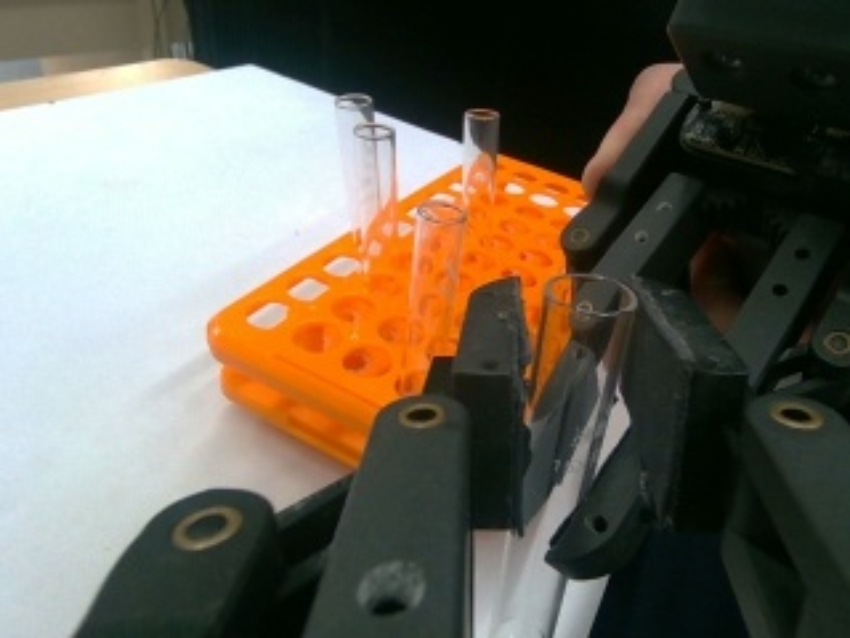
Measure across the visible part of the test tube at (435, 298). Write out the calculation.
True span ≈ 1.4 cm
Edge pixels: (410, 296), (452, 300)
Apparent span = √((452 - 410)² + (300 - 296)²) = 42 px
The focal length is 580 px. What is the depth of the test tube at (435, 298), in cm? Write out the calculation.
Distance = focal length × true span / apparent span = 580 × 1.4 / 42 = 19.3 cm
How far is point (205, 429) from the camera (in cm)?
23.3
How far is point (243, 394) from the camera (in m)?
0.226
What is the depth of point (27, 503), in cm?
19.6
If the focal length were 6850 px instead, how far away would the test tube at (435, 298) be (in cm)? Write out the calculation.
Distance = focal length × true span / apparent span = 6850 × 1.4 / 42 = 228.3 cm
